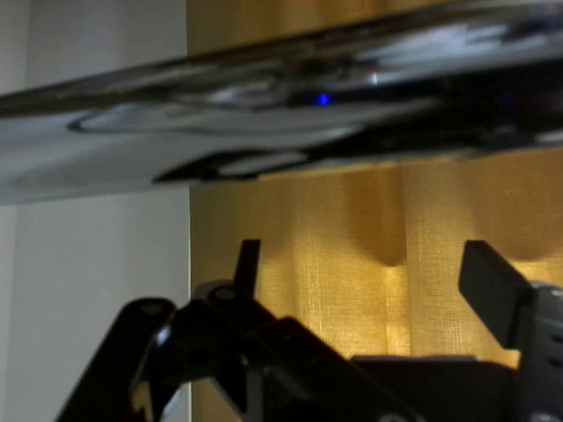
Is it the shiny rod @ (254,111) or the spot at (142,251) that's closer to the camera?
shiny rod @ (254,111)
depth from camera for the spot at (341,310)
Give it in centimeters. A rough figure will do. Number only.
83
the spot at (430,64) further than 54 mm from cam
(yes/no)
Yes
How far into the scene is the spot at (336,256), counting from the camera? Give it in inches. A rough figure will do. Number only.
34
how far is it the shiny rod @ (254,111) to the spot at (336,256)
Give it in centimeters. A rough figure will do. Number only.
80
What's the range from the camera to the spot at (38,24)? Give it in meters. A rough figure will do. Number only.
1.48
